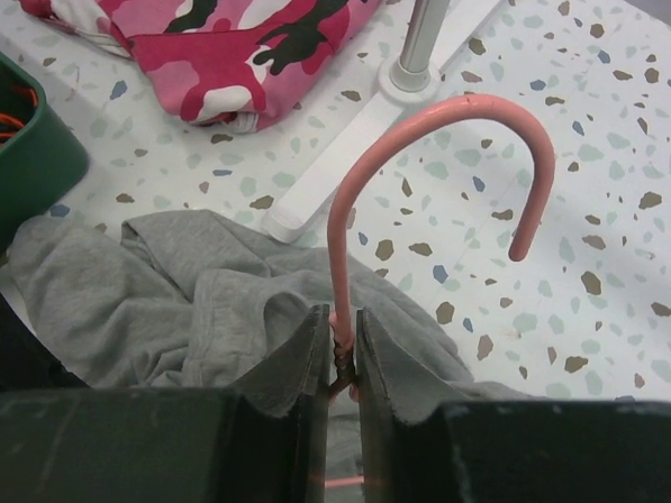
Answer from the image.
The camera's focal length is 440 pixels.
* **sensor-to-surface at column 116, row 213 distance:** 38cm
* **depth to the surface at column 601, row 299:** 36cm
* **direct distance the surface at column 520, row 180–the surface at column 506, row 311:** 12cm
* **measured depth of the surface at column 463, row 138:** 40cm
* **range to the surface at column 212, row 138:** 40cm
